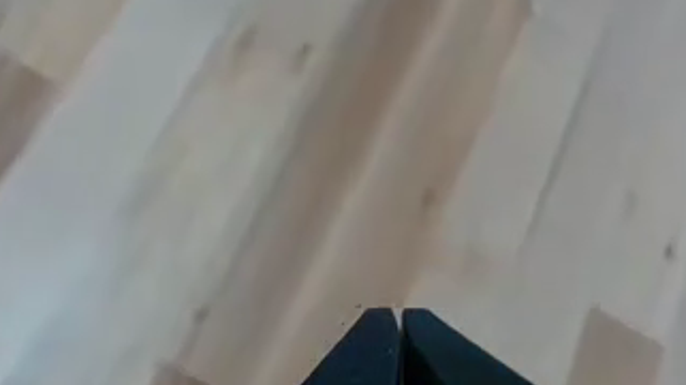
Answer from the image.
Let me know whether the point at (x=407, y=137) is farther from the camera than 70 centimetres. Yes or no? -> No
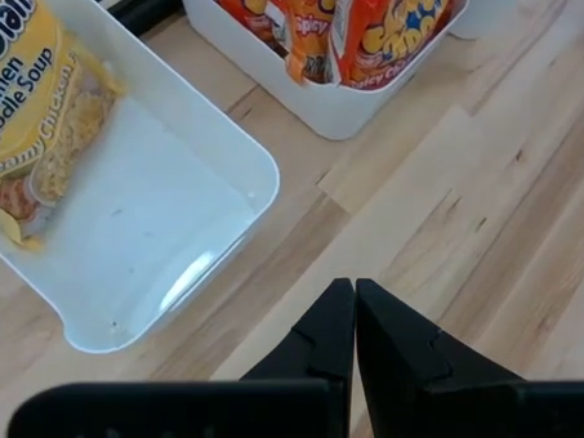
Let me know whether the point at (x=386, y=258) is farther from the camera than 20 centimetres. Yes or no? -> Yes
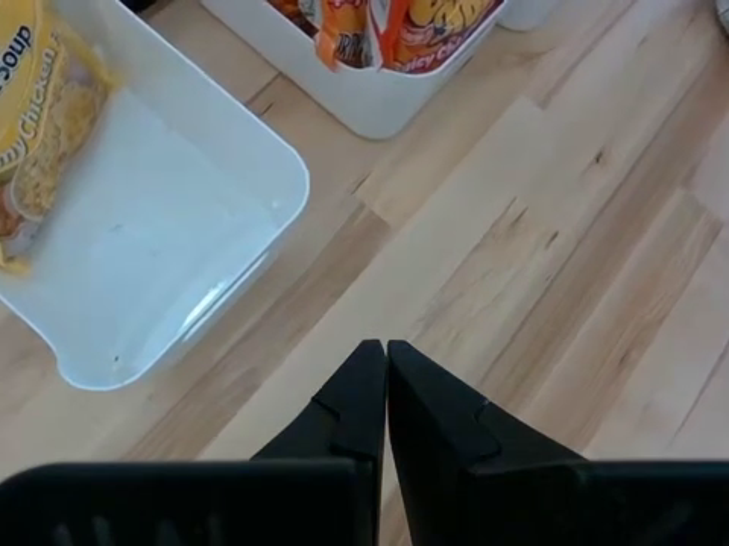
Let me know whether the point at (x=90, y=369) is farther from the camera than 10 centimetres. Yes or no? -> Yes
